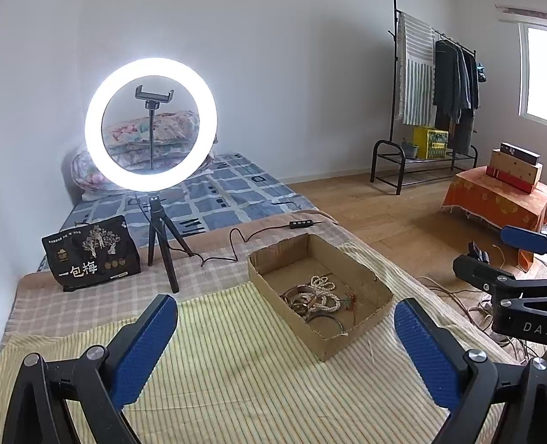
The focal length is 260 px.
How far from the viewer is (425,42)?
1509mm

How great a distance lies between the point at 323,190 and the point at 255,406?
1745 mm

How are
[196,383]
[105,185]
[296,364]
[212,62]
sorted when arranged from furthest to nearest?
[212,62] → [105,185] → [296,364] → [196,383]

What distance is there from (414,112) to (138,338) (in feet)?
7.26

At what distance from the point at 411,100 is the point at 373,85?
0.41 metres

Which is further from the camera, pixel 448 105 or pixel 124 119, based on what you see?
pixel 448 105

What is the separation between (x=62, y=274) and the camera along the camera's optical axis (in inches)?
18.23

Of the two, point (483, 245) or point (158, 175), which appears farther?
point (483, 245)

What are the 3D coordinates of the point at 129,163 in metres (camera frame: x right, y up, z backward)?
(-0.671, 0.270, -1.073)

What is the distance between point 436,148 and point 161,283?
2324 millimetres

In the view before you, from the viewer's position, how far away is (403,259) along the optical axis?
3.669ft

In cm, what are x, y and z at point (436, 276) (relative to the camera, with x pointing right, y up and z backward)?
(71.9, -24.3, -98.5)

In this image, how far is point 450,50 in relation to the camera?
148.7cm

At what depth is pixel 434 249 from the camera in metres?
1.17

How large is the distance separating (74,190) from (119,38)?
97.1 centimetres

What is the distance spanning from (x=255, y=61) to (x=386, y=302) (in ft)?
5.55

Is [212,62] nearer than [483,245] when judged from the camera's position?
No

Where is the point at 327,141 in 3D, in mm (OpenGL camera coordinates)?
(432, 651, -2014)

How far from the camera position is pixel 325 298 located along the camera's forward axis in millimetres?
475

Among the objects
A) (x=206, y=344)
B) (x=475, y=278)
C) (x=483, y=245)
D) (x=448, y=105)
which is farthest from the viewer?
(x=448, y=105)

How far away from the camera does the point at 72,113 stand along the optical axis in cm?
103.0

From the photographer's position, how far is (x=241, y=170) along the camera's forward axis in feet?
4.44

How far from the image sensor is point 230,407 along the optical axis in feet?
0.97
